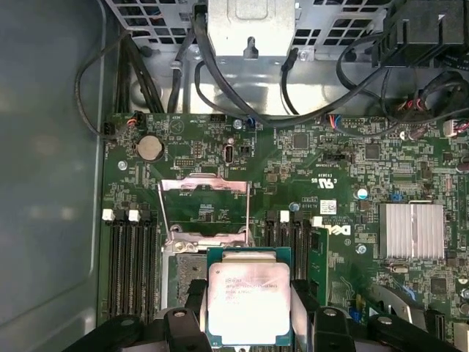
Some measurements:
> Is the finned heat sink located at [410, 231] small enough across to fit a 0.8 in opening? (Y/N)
N
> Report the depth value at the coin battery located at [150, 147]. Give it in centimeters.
It's about 23.4 cm away.
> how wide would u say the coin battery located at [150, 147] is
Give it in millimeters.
roughly 21 mm
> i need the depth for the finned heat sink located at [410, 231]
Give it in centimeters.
Looks like 22.0 cm.
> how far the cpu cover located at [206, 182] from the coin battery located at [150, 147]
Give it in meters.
Straight line: 0.053 m.
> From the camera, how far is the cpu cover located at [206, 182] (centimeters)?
Estimated at 23.6 cm.
